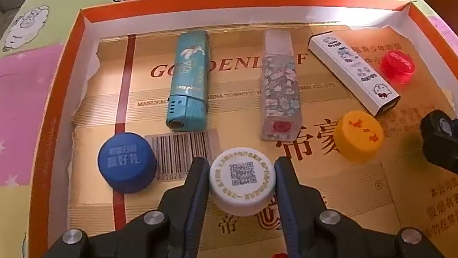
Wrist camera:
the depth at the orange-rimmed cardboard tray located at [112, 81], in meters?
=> Estimated at 0.173 m.
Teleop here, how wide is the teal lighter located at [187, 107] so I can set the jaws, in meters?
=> Best guess: 0.021 m.
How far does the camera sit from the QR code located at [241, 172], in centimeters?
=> I'd estimate 11.5 cm.
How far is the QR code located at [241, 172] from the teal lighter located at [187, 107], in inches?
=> That's roughly 2.0 in.
